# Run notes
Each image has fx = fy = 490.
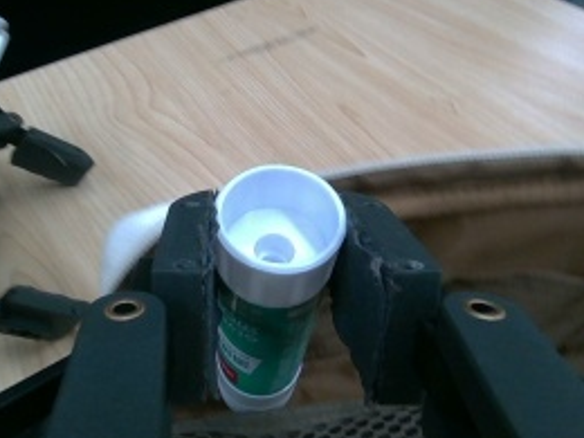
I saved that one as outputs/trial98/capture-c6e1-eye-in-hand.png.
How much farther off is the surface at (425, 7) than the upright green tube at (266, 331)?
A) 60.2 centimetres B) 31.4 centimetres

B) 31.4 centimetres

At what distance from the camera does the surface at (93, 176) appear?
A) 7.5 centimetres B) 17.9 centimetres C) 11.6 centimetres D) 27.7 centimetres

D) 27.7 centimetres

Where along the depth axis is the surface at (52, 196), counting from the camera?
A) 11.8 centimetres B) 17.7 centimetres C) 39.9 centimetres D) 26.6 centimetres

D) 26.6 centimetres

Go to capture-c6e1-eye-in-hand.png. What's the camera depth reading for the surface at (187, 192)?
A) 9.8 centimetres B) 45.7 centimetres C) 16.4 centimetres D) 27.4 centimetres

D) 27.4 centimetres

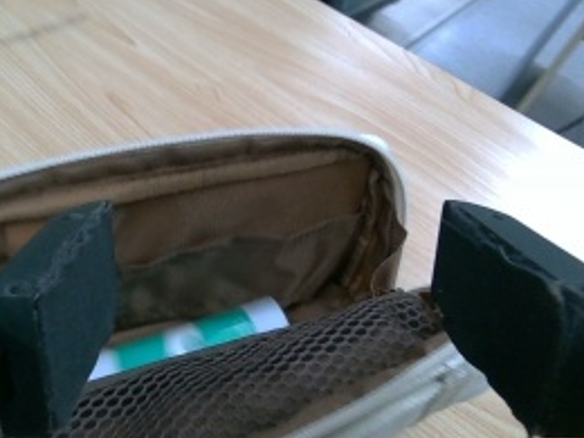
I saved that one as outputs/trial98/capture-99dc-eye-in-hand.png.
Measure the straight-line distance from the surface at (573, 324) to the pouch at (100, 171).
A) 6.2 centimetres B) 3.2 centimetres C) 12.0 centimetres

C) 12.0 centimetres

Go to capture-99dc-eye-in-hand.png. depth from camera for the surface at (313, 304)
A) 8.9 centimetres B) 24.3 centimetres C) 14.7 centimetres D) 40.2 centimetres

B) 24.3 centimetres

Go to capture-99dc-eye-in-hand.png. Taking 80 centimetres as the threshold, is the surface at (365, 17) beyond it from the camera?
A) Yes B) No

A) Yes

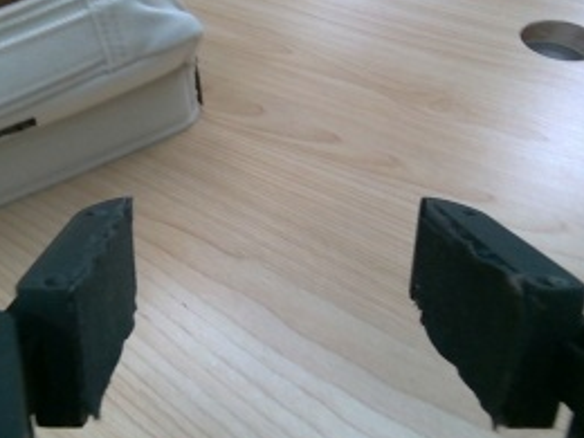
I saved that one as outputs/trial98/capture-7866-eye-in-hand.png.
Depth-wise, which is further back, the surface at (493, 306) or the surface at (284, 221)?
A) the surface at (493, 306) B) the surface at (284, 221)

B) the surface at (284, 221)

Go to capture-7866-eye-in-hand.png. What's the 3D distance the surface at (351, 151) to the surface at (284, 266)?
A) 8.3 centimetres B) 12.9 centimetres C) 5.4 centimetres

A) 8.3 centimetres

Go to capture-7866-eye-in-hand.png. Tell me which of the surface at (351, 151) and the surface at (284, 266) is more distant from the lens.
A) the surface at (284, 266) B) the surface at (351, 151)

B) the surface at (351, 151)

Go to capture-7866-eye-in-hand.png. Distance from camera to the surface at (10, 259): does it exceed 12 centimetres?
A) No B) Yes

B) Yes

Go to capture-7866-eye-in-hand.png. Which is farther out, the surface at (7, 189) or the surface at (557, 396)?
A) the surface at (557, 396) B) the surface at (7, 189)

B) the surface at (7, 189)

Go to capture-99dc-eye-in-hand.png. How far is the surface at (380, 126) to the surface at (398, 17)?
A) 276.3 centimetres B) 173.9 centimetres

B) 173.9 centimetres

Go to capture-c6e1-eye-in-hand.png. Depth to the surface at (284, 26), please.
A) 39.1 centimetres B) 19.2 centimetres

A) 39.1 centimetres

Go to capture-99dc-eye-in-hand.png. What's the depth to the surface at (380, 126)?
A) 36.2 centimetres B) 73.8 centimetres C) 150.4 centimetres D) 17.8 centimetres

A) 36.2 centimetres

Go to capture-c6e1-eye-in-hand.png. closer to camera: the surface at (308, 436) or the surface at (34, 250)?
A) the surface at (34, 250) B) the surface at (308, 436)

B) the surface at (308, 436)

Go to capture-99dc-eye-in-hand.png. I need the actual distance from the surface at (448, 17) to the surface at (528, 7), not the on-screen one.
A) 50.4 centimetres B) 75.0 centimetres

A) 50.4 centimetres

